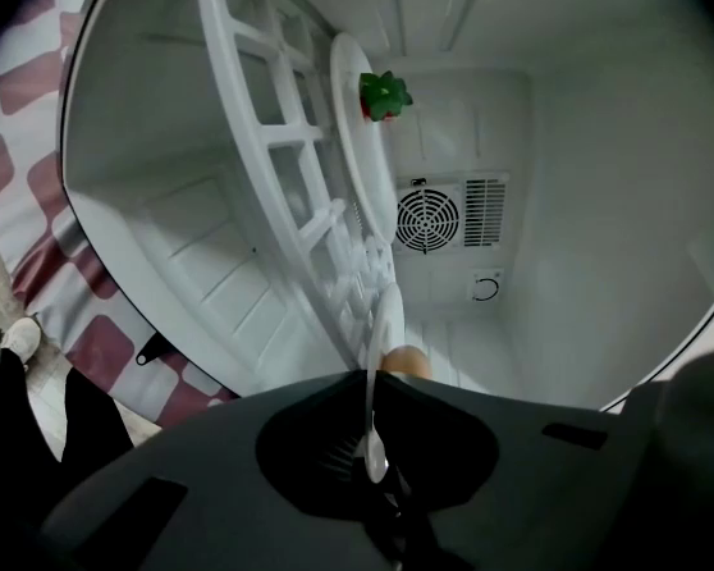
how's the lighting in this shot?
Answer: pretty dim
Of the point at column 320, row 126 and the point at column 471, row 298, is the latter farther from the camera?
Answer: yes
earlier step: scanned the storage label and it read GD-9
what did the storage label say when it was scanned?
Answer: the storage label read GD-9.
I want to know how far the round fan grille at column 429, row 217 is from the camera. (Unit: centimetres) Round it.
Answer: Maybe 21 centimetres.
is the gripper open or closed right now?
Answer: looks closed
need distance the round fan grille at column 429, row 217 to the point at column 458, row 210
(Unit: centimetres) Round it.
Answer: Somewhere around 4 centimetres.
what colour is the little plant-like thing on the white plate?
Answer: green
